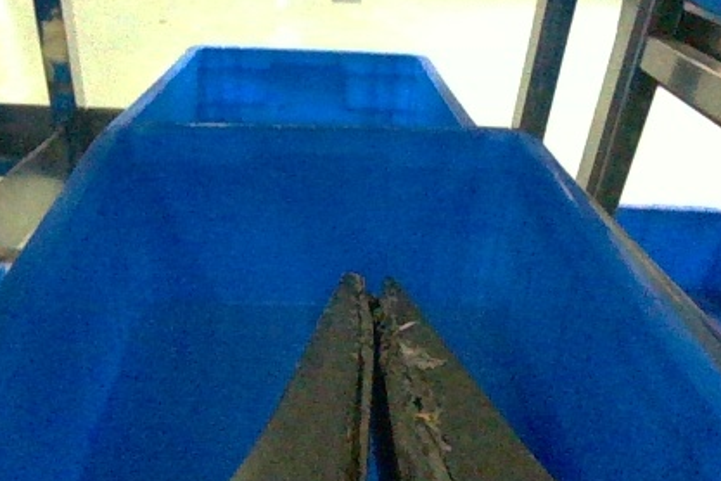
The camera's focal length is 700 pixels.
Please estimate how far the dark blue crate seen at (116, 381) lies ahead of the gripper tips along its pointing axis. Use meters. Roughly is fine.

The dark blue crate seen at (116, 381): 0.26 meters.

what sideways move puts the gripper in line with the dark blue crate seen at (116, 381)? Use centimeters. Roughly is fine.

Just about 14 centimeters to the left.

